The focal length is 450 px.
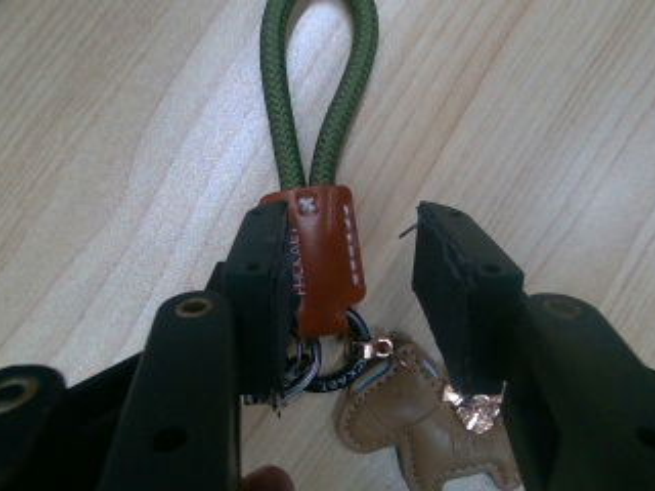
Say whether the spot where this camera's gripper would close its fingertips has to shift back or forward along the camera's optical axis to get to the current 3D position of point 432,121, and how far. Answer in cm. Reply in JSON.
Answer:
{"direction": "forward", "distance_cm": 2.3}

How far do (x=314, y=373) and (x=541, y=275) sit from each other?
0.242ft

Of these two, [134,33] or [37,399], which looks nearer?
[37,399]

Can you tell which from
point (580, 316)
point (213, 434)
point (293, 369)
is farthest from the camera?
point (293, 369)

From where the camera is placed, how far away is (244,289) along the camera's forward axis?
76mm

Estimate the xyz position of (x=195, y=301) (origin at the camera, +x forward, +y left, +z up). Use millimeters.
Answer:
(76, 23, -10)

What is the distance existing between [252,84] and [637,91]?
0.116m

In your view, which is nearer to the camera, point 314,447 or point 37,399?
point 37,399

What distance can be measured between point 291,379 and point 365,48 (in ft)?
0.310

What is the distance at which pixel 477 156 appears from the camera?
132 mm

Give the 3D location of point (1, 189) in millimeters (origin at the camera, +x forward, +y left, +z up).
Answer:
(122, 91, 16)

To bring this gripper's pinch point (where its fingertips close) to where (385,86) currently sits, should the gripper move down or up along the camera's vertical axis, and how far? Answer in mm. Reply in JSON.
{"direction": "up", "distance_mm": 42}

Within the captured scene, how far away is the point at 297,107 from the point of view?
0.128m

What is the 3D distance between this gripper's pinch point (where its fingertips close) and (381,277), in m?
0.029

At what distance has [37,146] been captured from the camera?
122 millimetres

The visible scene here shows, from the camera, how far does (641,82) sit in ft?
0.443

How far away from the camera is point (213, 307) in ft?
0.244

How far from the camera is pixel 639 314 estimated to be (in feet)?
0.448

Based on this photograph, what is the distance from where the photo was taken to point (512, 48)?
0.132 m

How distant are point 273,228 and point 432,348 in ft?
0.223

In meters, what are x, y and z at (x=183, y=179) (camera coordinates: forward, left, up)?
(0.126, 0.041, 0.019)

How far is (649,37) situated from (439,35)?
6.6cm

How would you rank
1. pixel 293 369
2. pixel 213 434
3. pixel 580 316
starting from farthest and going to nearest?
pixel 293 369, pixel 580 316, pixel 213 434

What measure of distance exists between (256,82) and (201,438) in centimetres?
10.3

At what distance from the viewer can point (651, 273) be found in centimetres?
13.6

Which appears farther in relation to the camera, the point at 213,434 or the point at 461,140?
the point at 461,140

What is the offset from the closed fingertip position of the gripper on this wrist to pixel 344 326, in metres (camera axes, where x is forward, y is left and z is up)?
(0.013, 0.000, -0.026)
